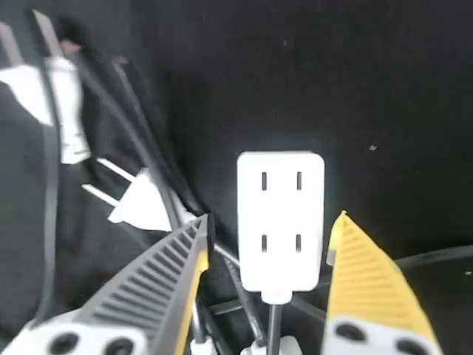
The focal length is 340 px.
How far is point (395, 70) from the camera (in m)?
0.119
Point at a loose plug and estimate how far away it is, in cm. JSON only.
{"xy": [140, 207], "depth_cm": 12.5}
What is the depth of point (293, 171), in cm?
10.5
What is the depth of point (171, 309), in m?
0.083
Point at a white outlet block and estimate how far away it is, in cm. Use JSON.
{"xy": [279, 244], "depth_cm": 10.8}
